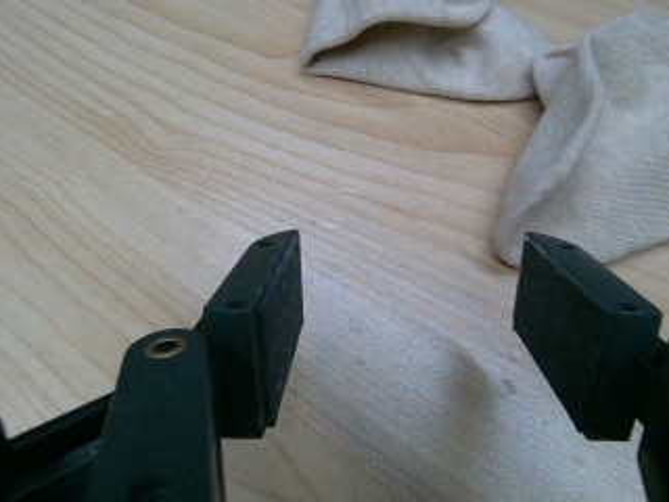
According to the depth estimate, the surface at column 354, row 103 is 0.170 m from the camera.
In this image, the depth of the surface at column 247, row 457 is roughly 0.102 m.
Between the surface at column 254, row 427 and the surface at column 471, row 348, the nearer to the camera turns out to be the surface at column 254, row 427.
